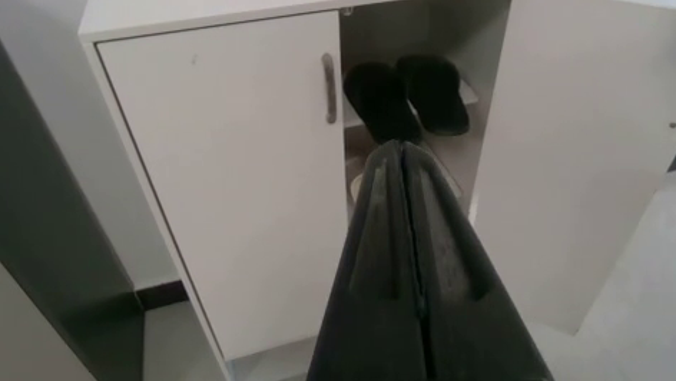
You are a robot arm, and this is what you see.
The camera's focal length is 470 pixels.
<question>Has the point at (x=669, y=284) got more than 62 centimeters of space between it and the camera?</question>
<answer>yes</answer>
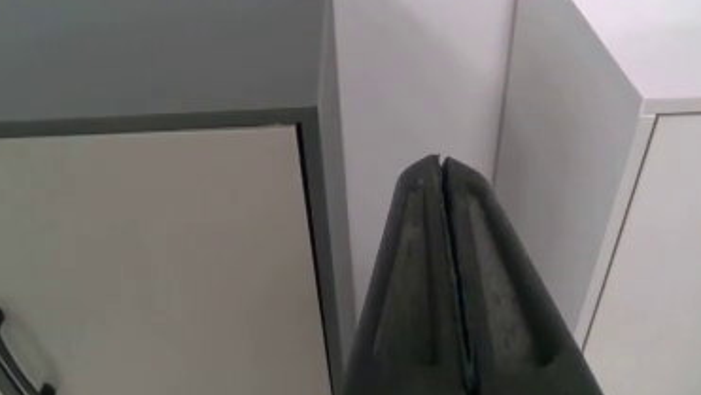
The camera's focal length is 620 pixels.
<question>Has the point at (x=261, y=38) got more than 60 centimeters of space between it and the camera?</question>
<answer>no</answer>
